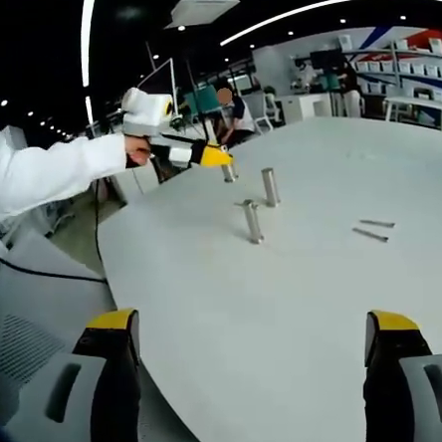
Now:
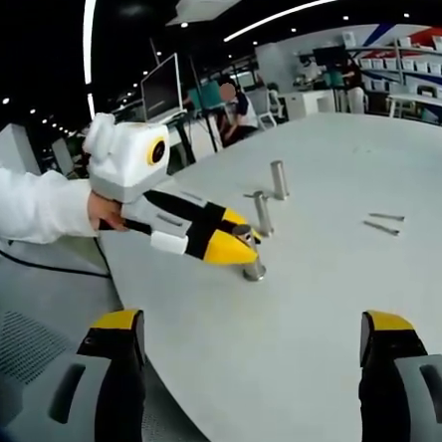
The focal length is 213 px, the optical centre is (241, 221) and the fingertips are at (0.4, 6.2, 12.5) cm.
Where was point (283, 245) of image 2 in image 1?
[274, 251]
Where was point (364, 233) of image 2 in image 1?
[355, 239]
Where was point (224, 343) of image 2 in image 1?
[217, 345]
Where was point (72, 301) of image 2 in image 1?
[68, 304]
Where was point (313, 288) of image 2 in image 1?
[303, 293]
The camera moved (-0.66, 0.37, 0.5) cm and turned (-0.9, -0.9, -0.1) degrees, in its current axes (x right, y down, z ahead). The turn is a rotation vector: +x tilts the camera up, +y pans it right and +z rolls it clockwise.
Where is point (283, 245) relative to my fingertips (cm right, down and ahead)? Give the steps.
Match in image 1: (274, 251)
Lens distortion: small
Without the rotation = (274, 251) rotated by (0.9, 0.9, 0.1) degrees = (277, 248)
Shift in x = 277 - 283 = -6 px, too small to triangulate
Depth: about 26.1 cm
Right of the camera = (x - centre x) * depth / focal length = (283 - 241) * 26.1 / 213 = 5.1 cm
Down from the camera = (y - centre y) * depth / focal length = (245 - 221) * 26.1 / 213 = 2.9 cm
Offset = (right, down, depth) - fingertips = (5.1, 2.9, 26.1) - (0.4, 6.2, 12.5) = (4.7, -3.3, 13.6) cm
Between the fingers? no
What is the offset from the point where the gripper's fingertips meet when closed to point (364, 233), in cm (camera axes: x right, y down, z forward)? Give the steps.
Match in image 1: (355, 239)
Lens distortion: too large to triangulate
Depth: about 23.7 cm
Right of the camera: about 15.6 cm
Down from the camera: about 1.6 cm
Offset = (right, down, depth) - fingertips = (15.6, 1.6, 23.7) - (0.4, 6.2, 12.5) = (15.2, -4.6, 11.2) cm
Between the fingers? no
